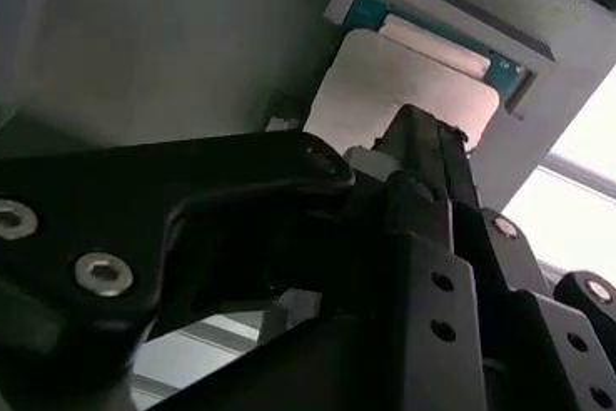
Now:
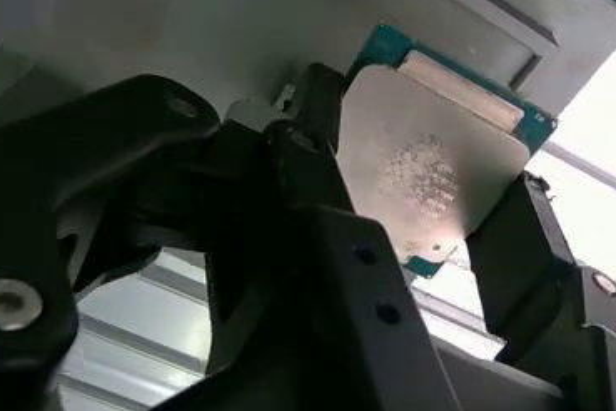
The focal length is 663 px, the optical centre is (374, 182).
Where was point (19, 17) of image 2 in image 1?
out of view
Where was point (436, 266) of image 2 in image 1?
hidden
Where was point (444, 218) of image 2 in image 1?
hidden
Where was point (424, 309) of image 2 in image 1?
hidden
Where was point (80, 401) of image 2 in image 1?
out of view
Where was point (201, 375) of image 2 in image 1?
out of view
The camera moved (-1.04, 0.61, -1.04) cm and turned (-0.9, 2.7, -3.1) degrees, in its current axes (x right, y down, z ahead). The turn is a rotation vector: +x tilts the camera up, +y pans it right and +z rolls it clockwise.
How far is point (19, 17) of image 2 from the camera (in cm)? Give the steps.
Match in image 1: out of view, so can't triangulate
Depth by eye ≈ 17.2 cm
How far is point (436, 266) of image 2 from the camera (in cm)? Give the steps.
Match in image 1: hidden, so can't triangulate
Depth by eye ≈ 15.9 cm
